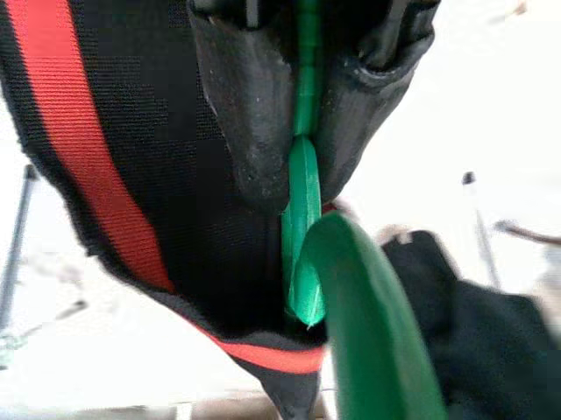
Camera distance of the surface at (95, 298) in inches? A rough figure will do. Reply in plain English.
Close to 41 inches.
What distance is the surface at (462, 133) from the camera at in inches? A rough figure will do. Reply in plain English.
I'd estimate 35 inches.
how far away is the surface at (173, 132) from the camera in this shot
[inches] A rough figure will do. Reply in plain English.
I'd estimate 4 inches.
